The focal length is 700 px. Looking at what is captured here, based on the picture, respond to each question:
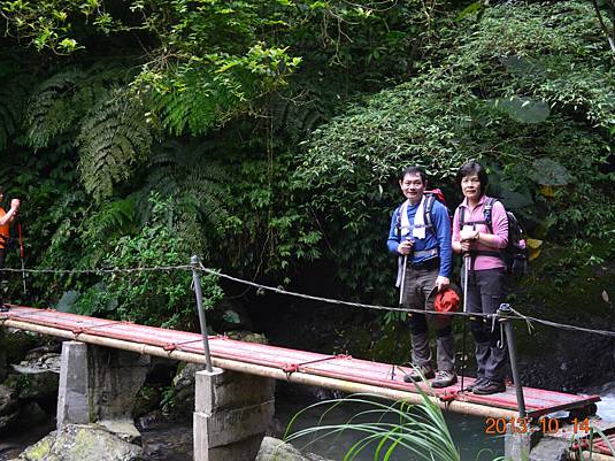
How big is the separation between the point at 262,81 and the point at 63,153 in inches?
151

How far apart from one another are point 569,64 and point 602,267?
8.18 feet

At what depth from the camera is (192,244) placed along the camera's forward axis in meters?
8.29

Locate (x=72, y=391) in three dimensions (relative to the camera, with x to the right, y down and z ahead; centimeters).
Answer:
(-221, 152, 659)

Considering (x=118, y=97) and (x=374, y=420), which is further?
(x=118, y=97)

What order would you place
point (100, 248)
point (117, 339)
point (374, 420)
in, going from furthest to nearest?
point (100, 248), point (374, 420), point (117, 339)

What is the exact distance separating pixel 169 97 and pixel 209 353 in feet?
13.1

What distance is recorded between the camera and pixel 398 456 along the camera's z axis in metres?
6.25

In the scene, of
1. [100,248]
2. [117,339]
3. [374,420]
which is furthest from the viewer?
[100,248]

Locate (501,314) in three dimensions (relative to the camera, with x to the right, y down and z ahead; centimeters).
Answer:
(94, 41, 338)

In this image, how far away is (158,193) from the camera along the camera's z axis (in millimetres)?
8789

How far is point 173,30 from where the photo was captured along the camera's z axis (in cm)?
861

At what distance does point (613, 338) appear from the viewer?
7.95 meters

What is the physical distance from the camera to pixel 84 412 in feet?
21.9

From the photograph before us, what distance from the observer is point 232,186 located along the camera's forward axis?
8.79m

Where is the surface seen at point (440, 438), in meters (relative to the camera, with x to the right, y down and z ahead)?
(0.40, 0.62, 2.07)

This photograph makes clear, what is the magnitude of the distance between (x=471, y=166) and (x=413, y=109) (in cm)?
361

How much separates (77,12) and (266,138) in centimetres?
327

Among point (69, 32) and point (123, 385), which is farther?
point (69, 32)

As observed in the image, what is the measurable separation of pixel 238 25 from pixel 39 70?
3.90 meters

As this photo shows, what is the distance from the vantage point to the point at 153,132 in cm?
907

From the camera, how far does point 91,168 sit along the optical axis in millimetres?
8660

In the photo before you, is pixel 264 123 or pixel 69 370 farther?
pixel 264 123
